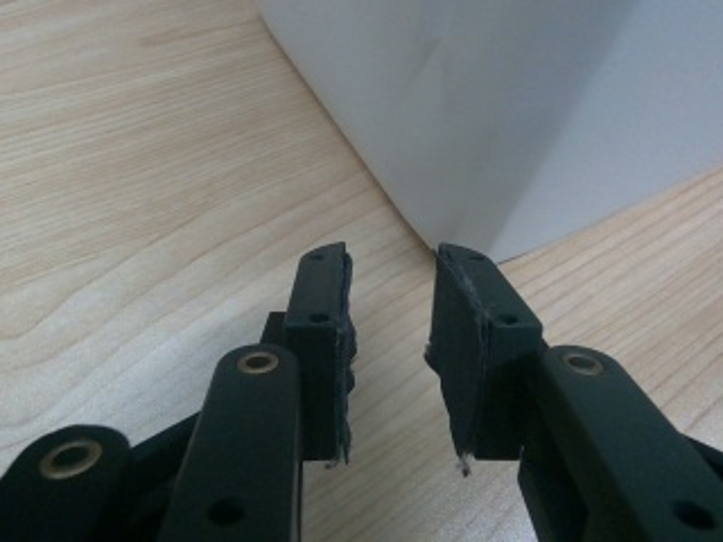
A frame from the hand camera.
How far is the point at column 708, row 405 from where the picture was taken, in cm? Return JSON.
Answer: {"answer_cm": 13.8}
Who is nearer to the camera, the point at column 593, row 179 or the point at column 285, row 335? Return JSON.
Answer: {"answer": "point at column 285, row 335"}
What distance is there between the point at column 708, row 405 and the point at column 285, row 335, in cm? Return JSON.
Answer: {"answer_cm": 12.7}
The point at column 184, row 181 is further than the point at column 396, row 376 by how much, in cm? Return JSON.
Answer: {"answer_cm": 2.6}
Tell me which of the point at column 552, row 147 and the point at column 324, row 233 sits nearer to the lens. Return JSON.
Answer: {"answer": "point at column 552, row 147"}
